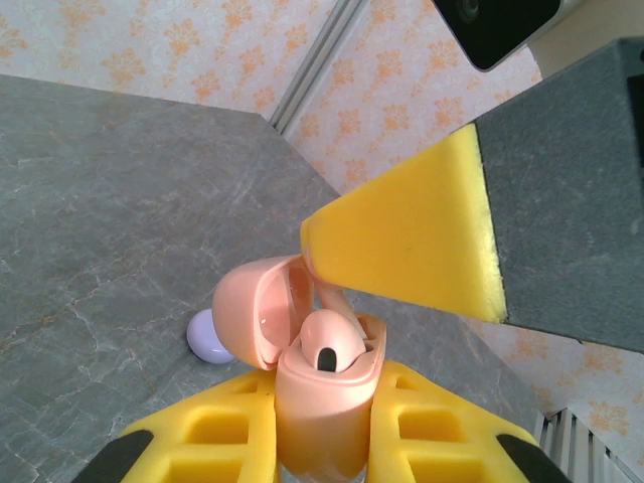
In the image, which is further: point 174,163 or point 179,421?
point 174,163

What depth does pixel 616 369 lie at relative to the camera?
57.5cm

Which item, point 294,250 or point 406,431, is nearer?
point 406,431

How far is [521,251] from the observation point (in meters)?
0.069

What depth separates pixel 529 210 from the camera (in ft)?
0.226

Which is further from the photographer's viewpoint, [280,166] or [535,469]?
[280,166]

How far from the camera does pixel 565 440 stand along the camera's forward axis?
0.546 m

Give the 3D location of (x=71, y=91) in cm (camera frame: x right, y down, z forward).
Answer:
(-30.9, -19.1, 49.4)

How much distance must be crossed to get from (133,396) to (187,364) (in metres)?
0.049

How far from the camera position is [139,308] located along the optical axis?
32.5 centimetres

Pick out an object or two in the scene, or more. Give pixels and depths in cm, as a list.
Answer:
- veined grey stone table (101, 201): 38.6 cm
- lilac case (206, 337): 31.8 cm

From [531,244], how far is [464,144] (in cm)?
2.1

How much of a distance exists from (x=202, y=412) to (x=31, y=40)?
548 millimetres

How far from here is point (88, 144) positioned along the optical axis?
43.6 centimetres

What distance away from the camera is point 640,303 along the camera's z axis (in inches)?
2.72

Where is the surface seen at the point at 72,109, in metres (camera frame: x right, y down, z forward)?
(-0.292, -0.159, 0.468)

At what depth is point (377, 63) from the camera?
712 millimetres

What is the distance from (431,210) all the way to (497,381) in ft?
1.898
